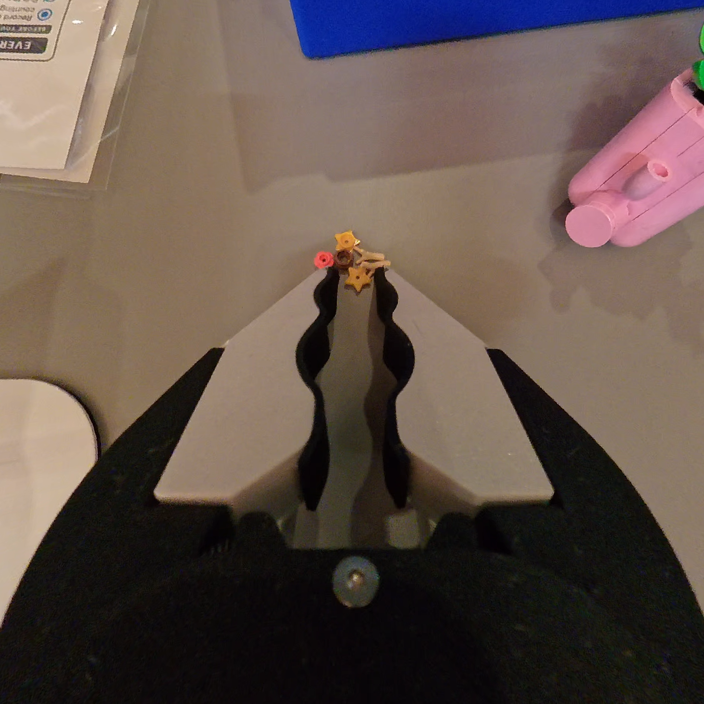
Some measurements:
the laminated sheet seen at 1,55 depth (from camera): 162 mm.
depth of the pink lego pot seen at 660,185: 104 mm.
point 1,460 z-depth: 140 mm.
